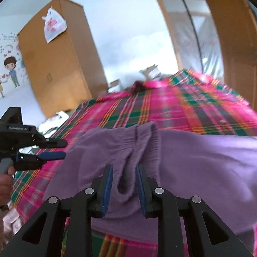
How far does the camera sit from the wooden wardrobe seen at (x=57, y=65), in cm?
96.8 centimeters
Depth reading at the spot at (x=201, y=54), in cm?
132.2 centimeters
So how far away from us is the bed cover seen at (x=166, y=106) in this picture, in cm?
37.4 centimeters
What's the as-the-crow-flies distance from the spot at (x=60, y=174) to the garment seen at (x=205, y=161), in cm?
25.0 centimeters
